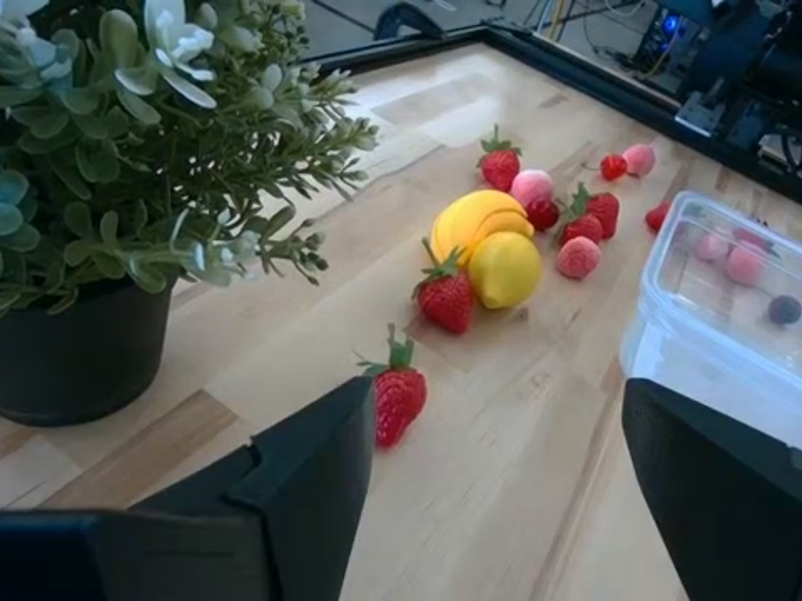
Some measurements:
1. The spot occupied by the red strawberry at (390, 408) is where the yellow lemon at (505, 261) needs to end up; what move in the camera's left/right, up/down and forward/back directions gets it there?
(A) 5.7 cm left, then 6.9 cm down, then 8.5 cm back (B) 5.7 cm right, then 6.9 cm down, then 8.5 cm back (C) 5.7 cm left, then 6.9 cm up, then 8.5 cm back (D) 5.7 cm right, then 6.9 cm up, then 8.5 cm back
(A) 5.7 cm left, then 6.9 cm down, then 8.5 cm back
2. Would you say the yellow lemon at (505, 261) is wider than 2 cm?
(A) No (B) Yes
(B) Yes
